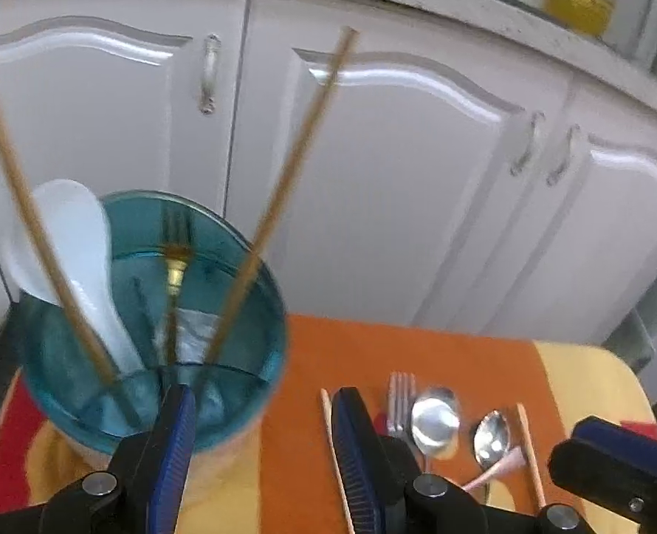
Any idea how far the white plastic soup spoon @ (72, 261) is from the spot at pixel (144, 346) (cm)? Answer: 6.1
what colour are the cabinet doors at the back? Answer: white
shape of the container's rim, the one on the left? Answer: round
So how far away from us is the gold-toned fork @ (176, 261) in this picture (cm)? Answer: 22.5
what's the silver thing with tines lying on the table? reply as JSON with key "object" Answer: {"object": "fork"}
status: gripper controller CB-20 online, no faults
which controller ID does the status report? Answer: CB-20
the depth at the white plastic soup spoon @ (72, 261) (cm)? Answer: 18.1
